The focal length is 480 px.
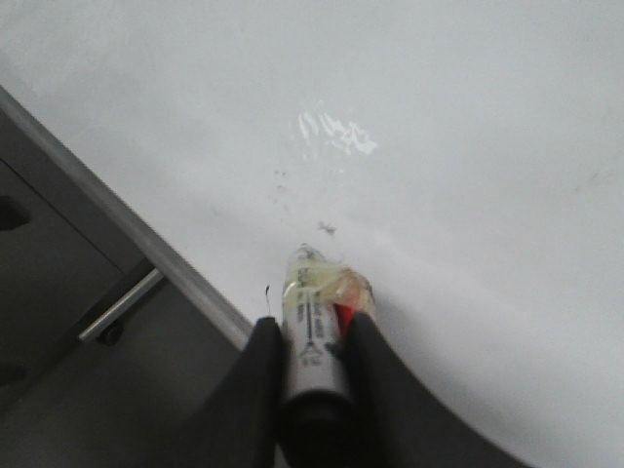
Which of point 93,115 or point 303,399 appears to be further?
point 93,115

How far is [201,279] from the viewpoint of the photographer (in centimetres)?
31.6

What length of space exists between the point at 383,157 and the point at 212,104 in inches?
4.95

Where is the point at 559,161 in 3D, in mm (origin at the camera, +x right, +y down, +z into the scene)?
(92, -24, 183)

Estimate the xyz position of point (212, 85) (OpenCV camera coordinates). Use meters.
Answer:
(-0.064, -0.085, 0.295)

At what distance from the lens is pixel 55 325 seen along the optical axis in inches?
47.95

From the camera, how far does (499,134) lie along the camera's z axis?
0.195m

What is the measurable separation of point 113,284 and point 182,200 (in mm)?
1048

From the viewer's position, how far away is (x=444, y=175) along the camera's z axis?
0.690 ft

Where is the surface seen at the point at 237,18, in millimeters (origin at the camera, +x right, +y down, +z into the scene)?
(-45, -119, 277)

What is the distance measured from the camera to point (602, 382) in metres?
0.181

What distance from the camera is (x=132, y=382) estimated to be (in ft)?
4.048

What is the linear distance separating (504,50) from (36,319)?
1.286m

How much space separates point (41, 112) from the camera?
17.10 inches

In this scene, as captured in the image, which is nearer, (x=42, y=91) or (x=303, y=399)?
(x=303, y=399)

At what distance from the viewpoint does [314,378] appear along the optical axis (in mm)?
92

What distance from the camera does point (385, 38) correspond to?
222 mm

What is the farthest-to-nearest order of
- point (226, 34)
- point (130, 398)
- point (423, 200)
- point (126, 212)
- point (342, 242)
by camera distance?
point (130, 398)
point (126, 212)
point (226, 34)
point (342, 242)
point (423, 200)

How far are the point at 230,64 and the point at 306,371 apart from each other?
0.760 feet

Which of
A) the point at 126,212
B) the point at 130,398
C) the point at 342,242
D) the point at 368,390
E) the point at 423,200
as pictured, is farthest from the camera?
the point at 130,398

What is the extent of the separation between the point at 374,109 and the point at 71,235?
1.030 m

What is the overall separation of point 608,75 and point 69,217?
1092mm

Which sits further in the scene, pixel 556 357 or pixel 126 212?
pixel 126 212
